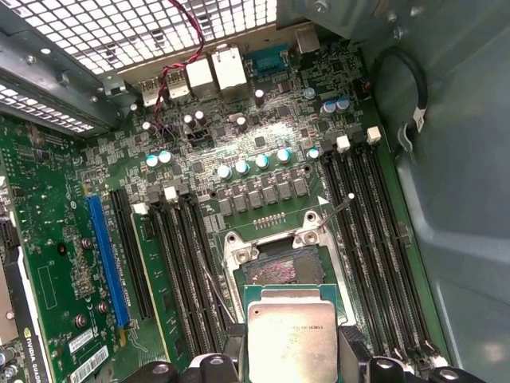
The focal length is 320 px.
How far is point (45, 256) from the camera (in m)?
0.16
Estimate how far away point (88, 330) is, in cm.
17.6
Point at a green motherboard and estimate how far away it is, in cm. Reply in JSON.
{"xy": [163, 242], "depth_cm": 21.1}
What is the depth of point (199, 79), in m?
0.19
